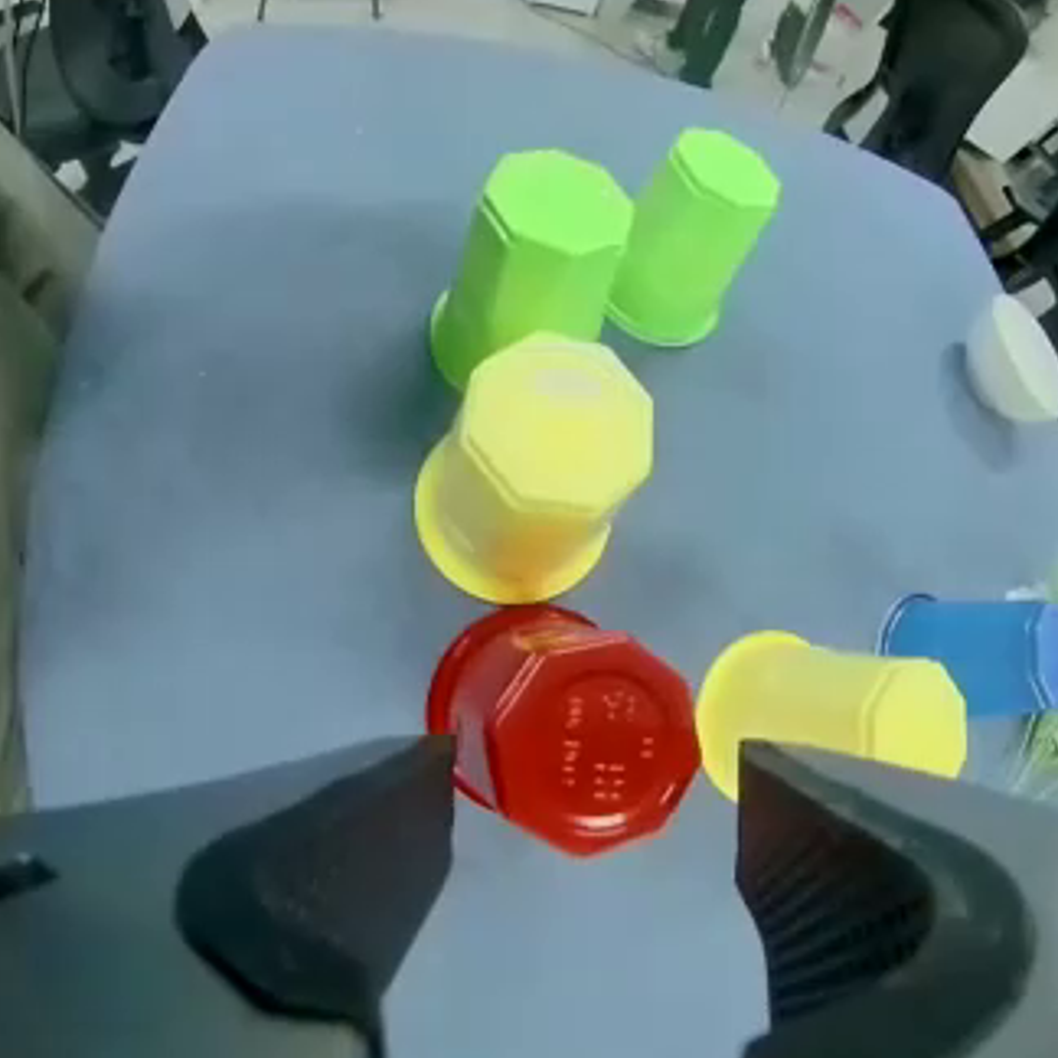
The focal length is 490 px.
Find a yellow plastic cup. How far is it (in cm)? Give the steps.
Position in the image: (517, 501)
Endpoints: (455, 427), (614, 510)
Size in pixels = sqrt((614 - 455)**2 + (510 - 427)**2) = 179 px
Real size ~ 4.1 cm
Depth = focal length * real size / size in pixels = 490 * 4.1 / 179 = 11.2 cm
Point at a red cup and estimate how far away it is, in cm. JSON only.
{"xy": [576, 726], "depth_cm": 10.7}
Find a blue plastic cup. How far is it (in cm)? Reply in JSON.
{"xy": [1017, 661], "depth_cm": 16.3}
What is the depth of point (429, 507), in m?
0.17
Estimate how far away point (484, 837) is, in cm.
15.0
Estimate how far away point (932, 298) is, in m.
0.34
